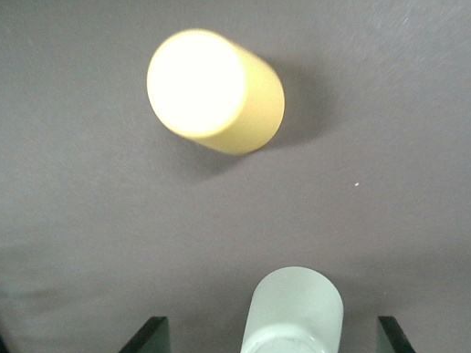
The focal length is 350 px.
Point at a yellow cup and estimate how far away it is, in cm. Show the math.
Position in the image: (214, 93)
Edge pixels: (191, 140), (238, 46)
Size in the image = √((238 − 191)² + (140 − 46)²) = 105 px
True size ≈ 5.7 cm
Distance from the camera = focal length × true size / size in the image = 350 × 5.7 / 105 = 19.0 cm
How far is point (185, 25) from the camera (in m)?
0.265
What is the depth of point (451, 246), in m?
0.273
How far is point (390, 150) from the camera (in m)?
0.267
